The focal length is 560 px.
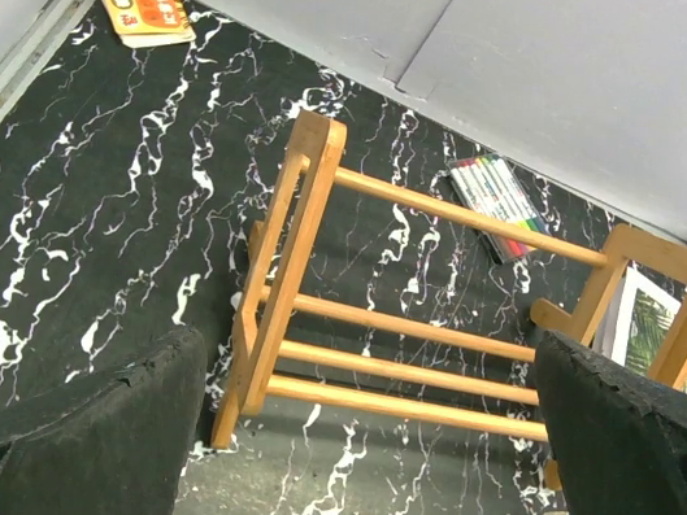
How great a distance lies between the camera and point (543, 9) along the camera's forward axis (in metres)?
0.616

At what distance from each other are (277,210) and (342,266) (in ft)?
0.668

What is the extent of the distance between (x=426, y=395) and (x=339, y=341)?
0.339 feet

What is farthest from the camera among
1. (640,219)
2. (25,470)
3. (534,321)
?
(640,219)

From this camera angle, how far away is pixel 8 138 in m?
0.513

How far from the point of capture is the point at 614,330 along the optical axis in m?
0.646

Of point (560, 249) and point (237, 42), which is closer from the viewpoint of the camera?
point (560, 249)

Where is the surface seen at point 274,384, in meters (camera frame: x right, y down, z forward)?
(-0.048, 0.091, 0.403)

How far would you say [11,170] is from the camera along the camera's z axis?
1.644 ft

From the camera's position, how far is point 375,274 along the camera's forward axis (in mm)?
597

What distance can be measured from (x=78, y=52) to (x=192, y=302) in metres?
0.288

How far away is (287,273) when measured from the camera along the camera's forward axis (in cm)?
34.7

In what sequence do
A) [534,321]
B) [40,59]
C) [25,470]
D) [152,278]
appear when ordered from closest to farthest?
[25,470] → [152,278] → [40,59] → [534,321]

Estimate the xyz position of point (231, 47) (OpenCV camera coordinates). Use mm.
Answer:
(-128, -244, 663)

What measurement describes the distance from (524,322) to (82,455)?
616 millimetres

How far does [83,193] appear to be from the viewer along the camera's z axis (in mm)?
516

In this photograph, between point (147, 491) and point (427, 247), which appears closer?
point (147, 491)

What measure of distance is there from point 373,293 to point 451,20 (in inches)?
13.19

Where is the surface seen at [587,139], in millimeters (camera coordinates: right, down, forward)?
(335, -161, 749)

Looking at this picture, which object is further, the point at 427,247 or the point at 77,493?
the point at 427,247

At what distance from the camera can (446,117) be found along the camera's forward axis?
0.749m

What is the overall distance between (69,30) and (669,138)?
728 mm

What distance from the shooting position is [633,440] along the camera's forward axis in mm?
89
